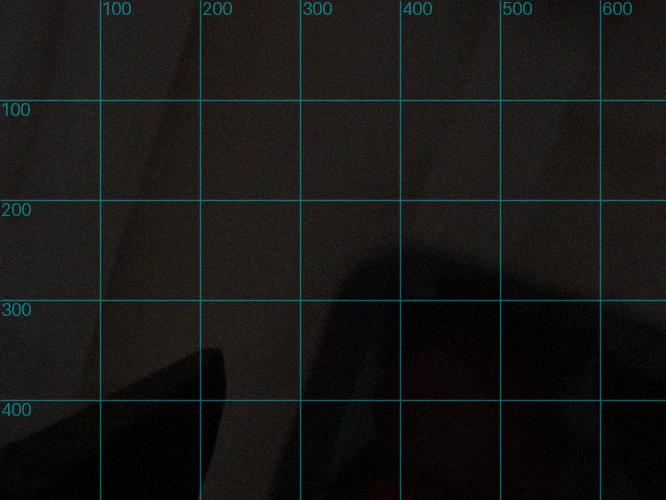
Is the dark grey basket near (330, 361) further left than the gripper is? yep
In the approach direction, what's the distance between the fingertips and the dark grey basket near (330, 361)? 14.2 cm
